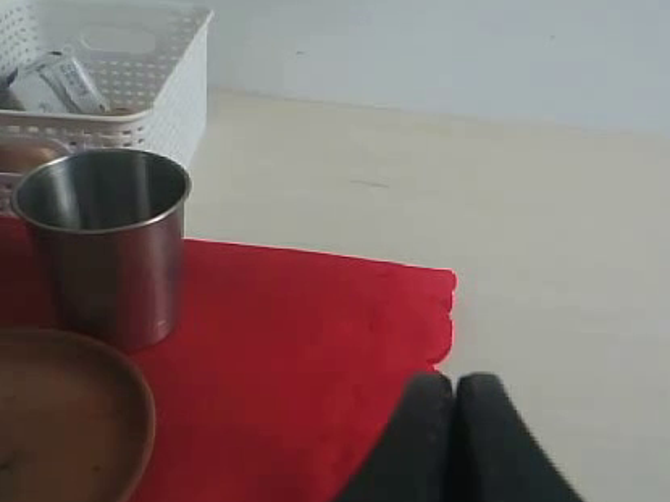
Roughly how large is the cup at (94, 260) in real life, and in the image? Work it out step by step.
Actual size: about 9.2 cm
Endpoints: (88, 333), (104, 151)
Size in pixels = sqrt((104 - 88)^2 + (333 - 151)^2) = 183 px
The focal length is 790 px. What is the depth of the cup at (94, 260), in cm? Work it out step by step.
Distance from the camera = focal length * actual size / size in pixels = 790 * 9.2 / 183 = 39.7 cm
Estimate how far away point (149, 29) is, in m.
0.614
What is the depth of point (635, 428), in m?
0.395
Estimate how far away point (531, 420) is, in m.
0.392
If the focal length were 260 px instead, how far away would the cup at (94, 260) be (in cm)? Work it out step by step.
Distance from the camera = focal length * actual size / size in pixels = 260 * 9.2 / 183 = 13.1 cm
